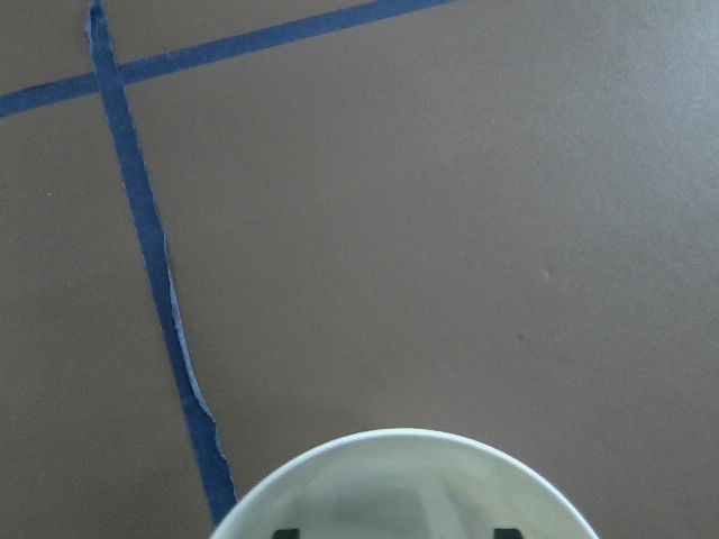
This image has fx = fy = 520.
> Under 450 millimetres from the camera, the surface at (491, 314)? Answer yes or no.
yes
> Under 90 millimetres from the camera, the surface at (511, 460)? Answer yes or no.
no
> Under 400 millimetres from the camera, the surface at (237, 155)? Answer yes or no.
yes
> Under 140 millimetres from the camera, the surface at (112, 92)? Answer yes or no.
no
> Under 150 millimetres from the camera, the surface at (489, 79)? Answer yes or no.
no
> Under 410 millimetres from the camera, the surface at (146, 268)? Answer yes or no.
yes
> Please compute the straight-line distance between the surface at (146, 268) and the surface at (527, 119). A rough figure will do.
169 millimetres
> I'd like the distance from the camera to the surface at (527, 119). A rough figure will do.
226 millimetres
